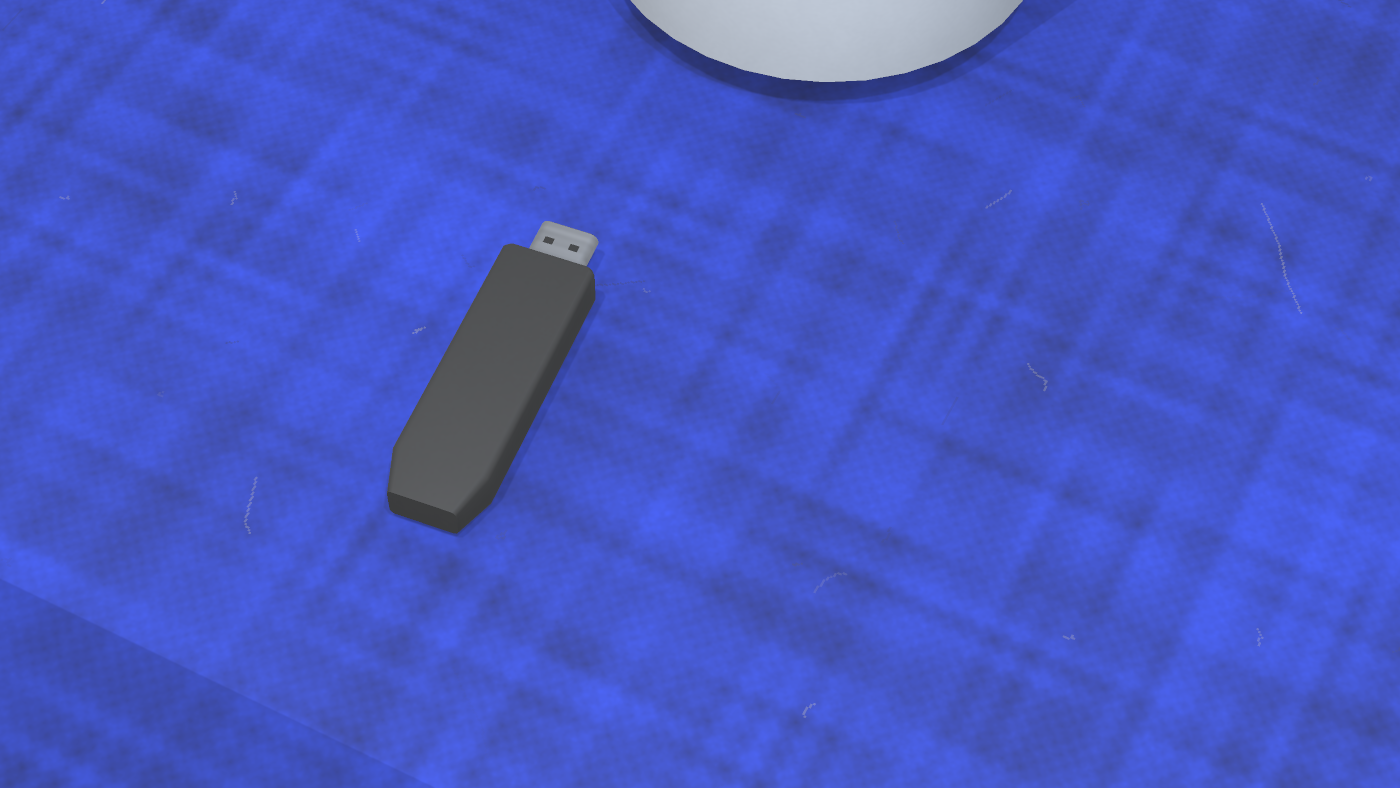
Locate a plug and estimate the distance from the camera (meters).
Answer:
[492,379], 0.312 meters

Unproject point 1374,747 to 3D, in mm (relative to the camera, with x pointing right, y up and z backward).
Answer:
(81, -42, -291)

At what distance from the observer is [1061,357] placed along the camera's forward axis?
0.324 m

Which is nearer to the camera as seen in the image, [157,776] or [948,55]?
[157,776]

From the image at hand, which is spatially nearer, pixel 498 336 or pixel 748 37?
pixel 498 336

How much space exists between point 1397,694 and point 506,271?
0.412 ft

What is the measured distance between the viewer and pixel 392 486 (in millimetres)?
304

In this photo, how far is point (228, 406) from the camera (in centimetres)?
31.8

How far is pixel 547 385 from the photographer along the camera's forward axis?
317mm

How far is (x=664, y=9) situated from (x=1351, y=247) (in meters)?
0.102

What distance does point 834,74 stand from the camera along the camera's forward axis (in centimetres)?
34.2

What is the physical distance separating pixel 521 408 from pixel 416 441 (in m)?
0.014

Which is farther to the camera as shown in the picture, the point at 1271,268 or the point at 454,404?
the point at 1271,268

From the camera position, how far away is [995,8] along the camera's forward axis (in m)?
0.346

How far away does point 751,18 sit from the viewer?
336 millimetres

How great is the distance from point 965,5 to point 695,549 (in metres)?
0.089

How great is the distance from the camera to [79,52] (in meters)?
0.354

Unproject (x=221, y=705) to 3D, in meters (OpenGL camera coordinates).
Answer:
(-0.058, -0.038, -0.293)
